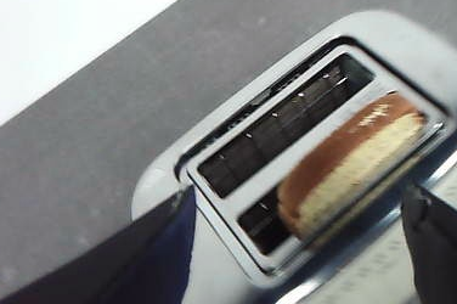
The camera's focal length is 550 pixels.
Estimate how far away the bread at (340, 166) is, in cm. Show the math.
Physical size ≈ 10.5 cm
Endpoints: (281, 219), (411, 104)
Apparent size = √((411 - 281)² + (219 - 104)²) = 174 px
Depth = focal length × physical size / apparent size = 550 × 10.5 / 174 = 33.2 cm
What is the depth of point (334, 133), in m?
0.313
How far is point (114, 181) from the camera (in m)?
0.629
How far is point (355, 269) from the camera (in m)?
0.343
